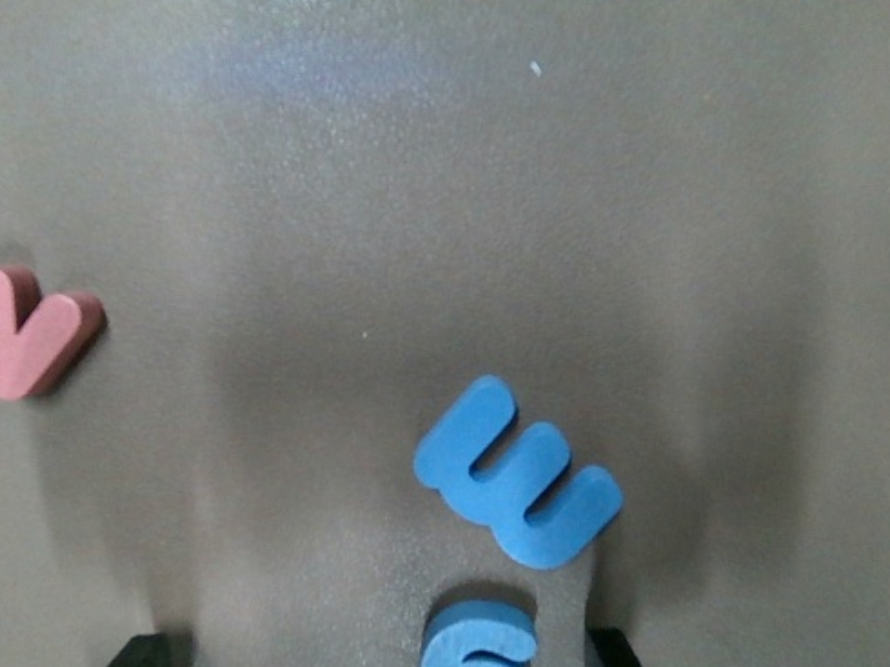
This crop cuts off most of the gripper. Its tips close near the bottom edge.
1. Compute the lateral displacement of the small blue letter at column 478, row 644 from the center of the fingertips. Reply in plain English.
Measured left/right from the fingertips, the small blue letter at column 478, row 644 sits 2.1 cm to the right.
